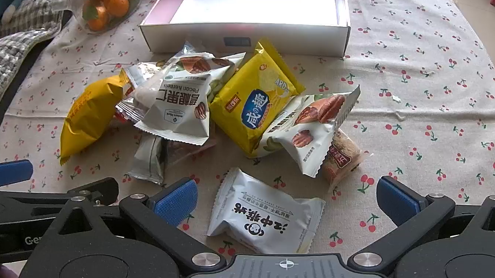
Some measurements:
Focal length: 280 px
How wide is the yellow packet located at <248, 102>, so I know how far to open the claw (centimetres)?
5.1 centimetres
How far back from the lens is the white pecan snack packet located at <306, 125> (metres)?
0.192 metres
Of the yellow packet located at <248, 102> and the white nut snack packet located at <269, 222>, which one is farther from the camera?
the yellow packet
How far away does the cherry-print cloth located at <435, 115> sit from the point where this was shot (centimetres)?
26.4 centimetres
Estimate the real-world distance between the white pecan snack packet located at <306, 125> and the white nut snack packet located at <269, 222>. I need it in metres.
0.077 metres
